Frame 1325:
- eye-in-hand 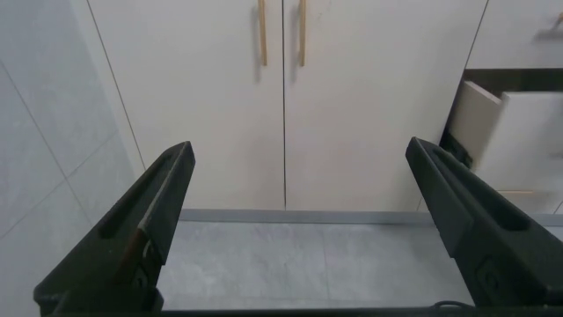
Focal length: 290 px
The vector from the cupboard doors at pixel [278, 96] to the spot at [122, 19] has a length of 36.6 centimeters.
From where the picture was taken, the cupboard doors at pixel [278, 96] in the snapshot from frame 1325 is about 68.8 centimeters away.
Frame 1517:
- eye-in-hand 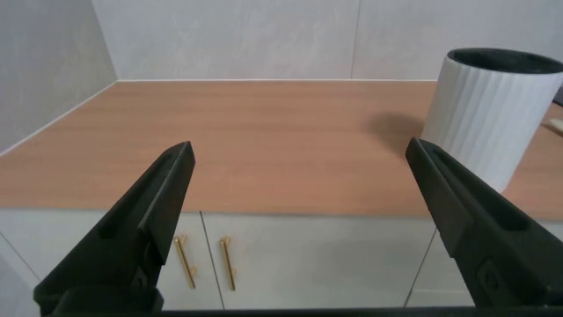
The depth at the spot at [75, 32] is 77.3 centimeters.
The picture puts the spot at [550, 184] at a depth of 48.1 centimeters.
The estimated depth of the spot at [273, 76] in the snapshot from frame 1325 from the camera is 65.7 centimeters.
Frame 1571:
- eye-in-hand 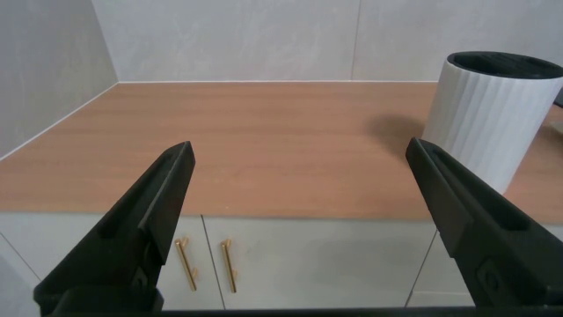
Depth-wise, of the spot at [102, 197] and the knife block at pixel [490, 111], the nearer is the knife block at pixel [490, 111].
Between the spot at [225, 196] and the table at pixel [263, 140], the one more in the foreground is the spot at [225, 196].
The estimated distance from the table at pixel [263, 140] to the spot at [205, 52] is 45.0 centimeters.
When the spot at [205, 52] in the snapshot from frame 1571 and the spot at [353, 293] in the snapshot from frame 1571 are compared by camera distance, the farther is the spot at [205, 52] in the snapshot from frame 1571.
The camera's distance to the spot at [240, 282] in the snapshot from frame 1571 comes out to 57.5 centimeters.
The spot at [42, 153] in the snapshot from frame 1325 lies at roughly 52.5 centimeters from the camera.
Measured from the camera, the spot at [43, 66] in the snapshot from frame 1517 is 68.6 centimeters away.
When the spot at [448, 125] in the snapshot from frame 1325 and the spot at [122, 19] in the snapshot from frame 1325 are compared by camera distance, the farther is the spot at [448, 125] in the snapshot from frame 1325.
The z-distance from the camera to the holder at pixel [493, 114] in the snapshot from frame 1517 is 37.9 centimeters.
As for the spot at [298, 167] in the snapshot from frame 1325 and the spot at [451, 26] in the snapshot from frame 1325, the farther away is the spot at [298, 167] in the snapshot from frame 1325.
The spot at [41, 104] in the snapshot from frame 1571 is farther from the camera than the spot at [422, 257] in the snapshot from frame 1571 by 17.1 centimeters.
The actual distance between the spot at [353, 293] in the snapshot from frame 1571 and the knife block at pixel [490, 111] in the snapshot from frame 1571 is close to 41.8 centimeters.
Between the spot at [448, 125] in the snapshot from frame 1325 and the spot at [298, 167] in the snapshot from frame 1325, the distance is 40.1 centimeters.
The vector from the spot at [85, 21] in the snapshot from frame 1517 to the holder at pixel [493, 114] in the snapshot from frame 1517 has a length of 99.5 centimeters.
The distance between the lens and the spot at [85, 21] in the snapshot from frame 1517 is 80.5 centimeters.
